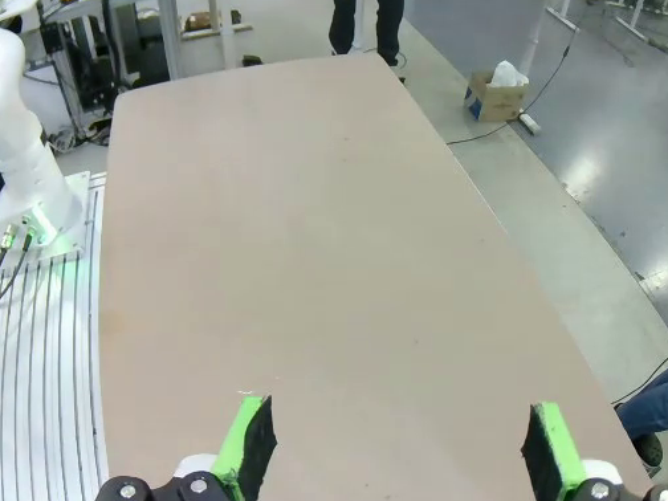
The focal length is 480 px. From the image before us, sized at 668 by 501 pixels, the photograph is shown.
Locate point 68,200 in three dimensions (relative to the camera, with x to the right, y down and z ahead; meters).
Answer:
(-0.538, -0.102, 0.854)

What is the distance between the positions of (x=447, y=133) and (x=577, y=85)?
1.277 meters

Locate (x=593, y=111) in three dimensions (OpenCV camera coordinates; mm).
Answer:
(1639, -902, 2624)

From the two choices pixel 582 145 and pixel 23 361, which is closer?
pixel 23 361

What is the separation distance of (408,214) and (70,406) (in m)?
0.619

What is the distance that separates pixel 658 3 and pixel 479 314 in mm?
5752

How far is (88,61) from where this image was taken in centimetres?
234.8

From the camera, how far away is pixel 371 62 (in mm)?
1028

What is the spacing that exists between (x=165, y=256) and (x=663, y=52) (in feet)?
15.802

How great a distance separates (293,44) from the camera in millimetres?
2912

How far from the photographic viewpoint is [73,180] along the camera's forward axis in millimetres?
963

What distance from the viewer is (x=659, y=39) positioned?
3658 mm

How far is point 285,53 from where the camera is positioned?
2.816 meters

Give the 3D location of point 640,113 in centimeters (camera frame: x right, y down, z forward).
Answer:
(208.4, -96.5, 268.0)

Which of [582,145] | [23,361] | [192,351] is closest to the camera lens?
[192,351]

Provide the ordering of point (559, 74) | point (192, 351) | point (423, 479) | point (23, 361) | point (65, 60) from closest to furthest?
point (423, 479), point (192, 351), point (23, 361), point (65, 60), point (559, 74)

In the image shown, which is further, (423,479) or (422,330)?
(422,330)

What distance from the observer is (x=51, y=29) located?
1.844m

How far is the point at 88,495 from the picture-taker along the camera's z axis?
0.562 metres

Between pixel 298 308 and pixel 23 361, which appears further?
pixel 23 361

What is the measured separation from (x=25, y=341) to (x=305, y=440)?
0.569 meters

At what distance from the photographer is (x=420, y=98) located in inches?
102.11

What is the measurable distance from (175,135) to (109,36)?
154.6 centimetres
